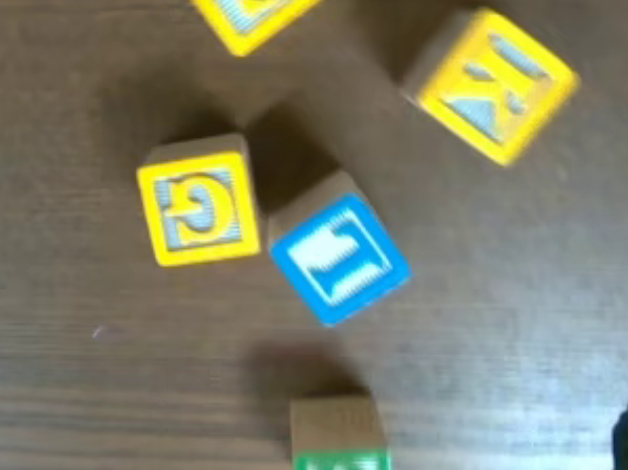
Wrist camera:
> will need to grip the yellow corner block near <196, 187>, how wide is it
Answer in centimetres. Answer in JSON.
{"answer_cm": 3.0}
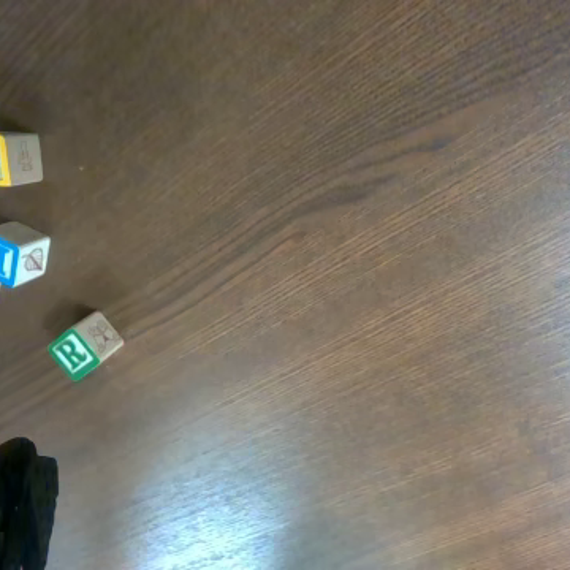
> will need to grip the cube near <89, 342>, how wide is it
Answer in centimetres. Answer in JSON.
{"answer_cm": 3.0}
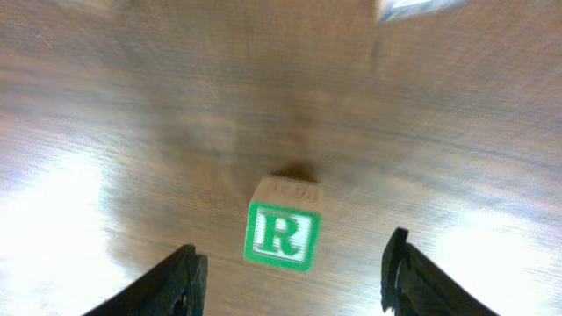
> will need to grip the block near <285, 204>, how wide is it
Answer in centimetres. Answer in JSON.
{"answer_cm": 3.0}
